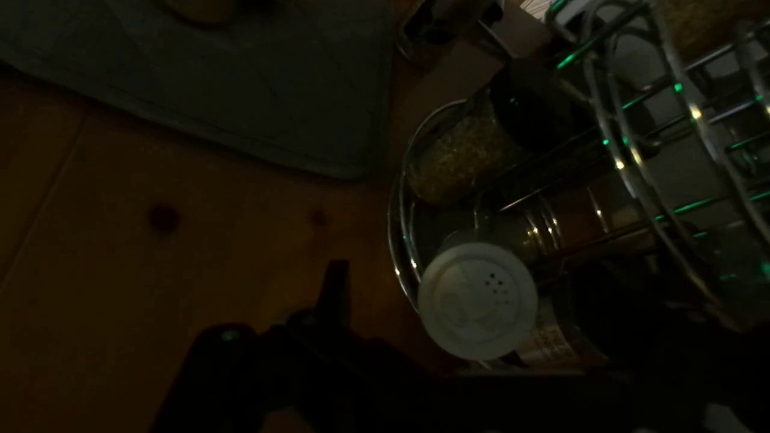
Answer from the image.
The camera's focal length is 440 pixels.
width of the round white lid at [477, 301]?
A) 2.3 centimeters
B) 4.7 centimeters
C) 3.3 centimeters
B
Could you check which is nearer to the camera, the bottom rack at [396, 252] or the top rack at [634, 174]?
A) the bottom rack
B) the top rack
B
Compare the yellow-filled jar at [460, 159] with the grey mat at [288, 101]: which one is closer to the camera?
A) the grey mat
B) the yellow-filled jar
B
Calculate the distance from the top rack at [634, 174] to the bottom rack at [396, 252].
A) 12.6 centimeters
B) 8.3 centimeters
A
